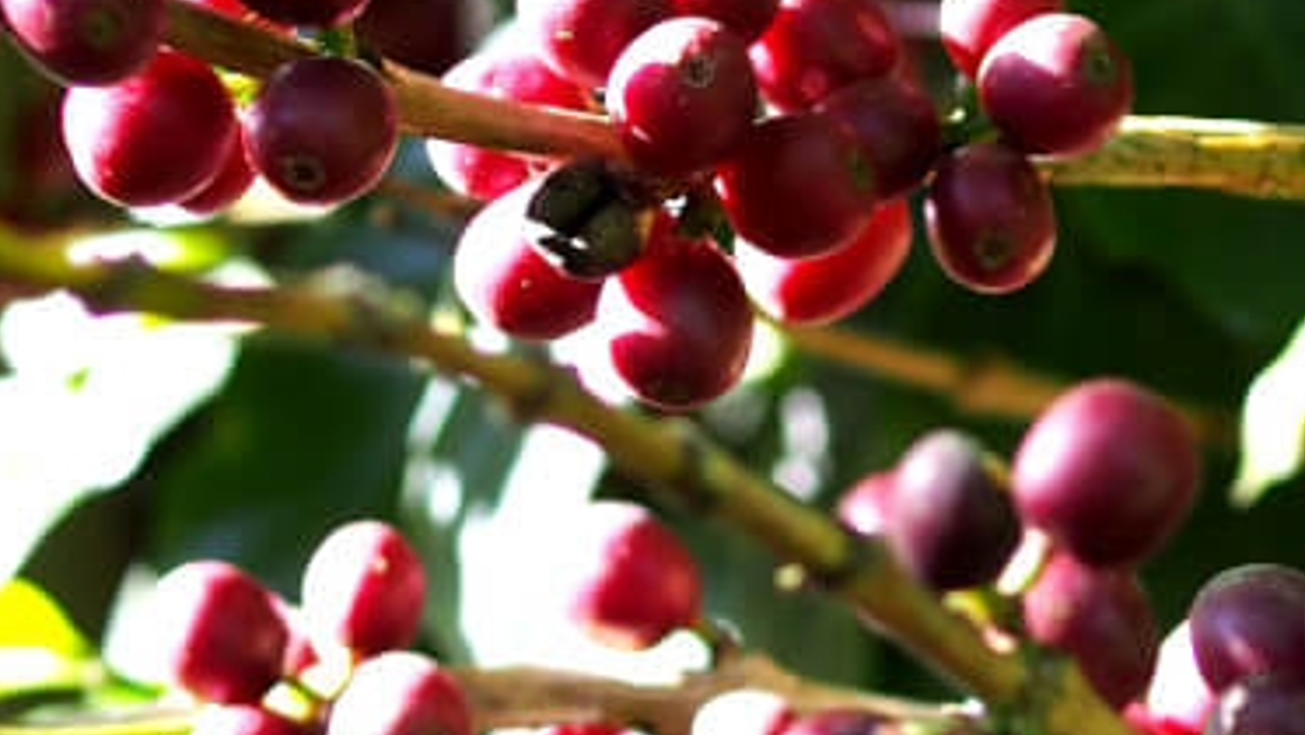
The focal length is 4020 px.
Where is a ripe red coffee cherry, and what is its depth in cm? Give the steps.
Position in the image: (1107, 470)
Edge pixels: (1019, 502), (1194, 442)
Apparent size = √((1194 - 1019)² + (502 - 442)²) = 185 px
Physical size ≈ 1.3 cm
Distance = focal length × physical size / apparent size = 4020 × 1.3 / 185 = 28.2 cm
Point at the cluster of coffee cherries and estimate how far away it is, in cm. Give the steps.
Position in the image: (760, 145)
Edge pixels: (453, 187), (1124, 75)
Apparent size = √((1124 - 453)² + (187 - 75)²) = 680 px
Physical size ≈ 5.4 cm
Distance = focal length × physical size / apparent size = 4020 × 5.4 / 680 = 31.9 cm
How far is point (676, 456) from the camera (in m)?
0.293
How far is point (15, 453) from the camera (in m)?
0.449
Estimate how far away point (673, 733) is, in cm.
34.0
